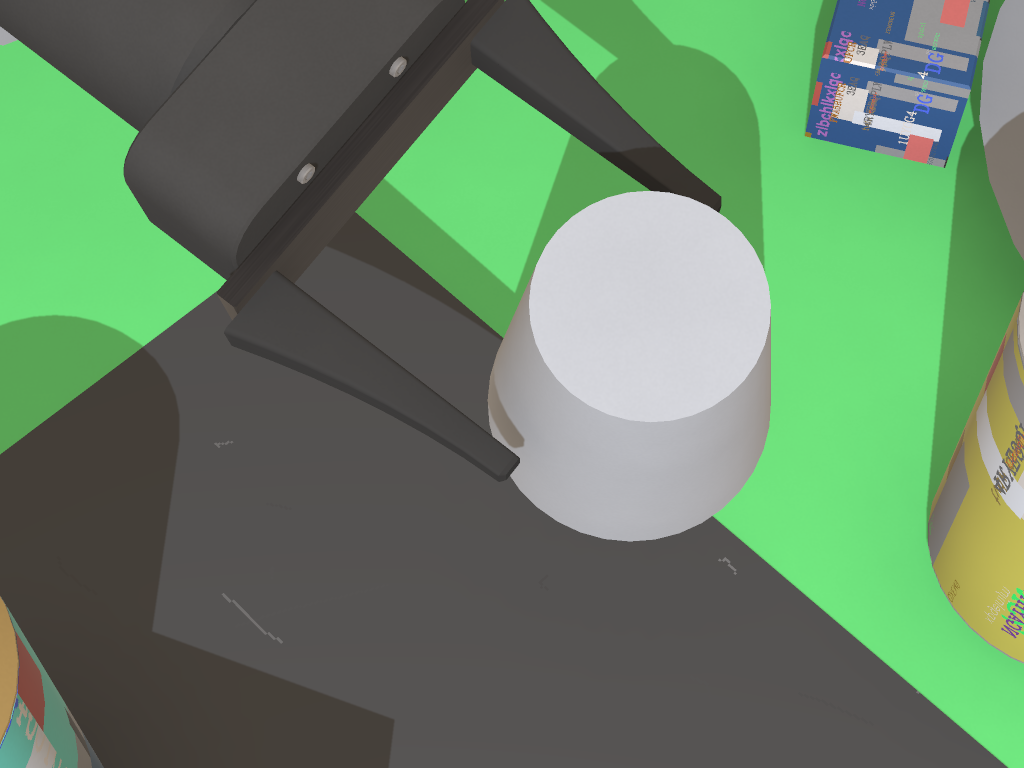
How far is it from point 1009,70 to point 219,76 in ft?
0.852

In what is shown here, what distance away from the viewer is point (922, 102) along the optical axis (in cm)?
52.5

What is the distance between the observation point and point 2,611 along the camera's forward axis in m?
0.353

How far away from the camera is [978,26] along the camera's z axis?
527mm

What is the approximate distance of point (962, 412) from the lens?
0.501 meters

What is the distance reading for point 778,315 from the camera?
1.702ft

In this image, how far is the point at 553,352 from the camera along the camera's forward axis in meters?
0.373

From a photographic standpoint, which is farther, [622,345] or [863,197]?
[863,197]

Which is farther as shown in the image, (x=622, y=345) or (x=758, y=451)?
(x=758, y=451)

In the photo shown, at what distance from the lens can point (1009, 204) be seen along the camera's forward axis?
51.3 cm

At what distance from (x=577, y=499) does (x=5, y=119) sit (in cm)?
24.7

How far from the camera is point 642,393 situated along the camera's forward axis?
1.217 ft

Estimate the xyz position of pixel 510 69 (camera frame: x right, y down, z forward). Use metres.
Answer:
(0.000, -0.077, 0.429)

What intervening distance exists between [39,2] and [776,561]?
23.8 cm

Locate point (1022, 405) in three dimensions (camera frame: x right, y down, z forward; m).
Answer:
(0.113, 0.005, 0.390)

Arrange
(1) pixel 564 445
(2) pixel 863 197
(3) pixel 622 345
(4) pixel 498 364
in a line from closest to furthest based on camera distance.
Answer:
1. (3) pixel 622 345
2. (1) pixel 564 445
3. (4) pixel 498 364
4. (2) pixel 863 197

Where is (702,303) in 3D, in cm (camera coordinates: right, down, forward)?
(4.1, -1.7, 37.6)

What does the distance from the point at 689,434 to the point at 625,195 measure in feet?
0.176

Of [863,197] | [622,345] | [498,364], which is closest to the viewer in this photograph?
[622,345]

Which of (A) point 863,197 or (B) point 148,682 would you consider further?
(A) point 863,197

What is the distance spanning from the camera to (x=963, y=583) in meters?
0.453

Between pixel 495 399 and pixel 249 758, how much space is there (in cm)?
11.1

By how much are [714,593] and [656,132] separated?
15.9cm
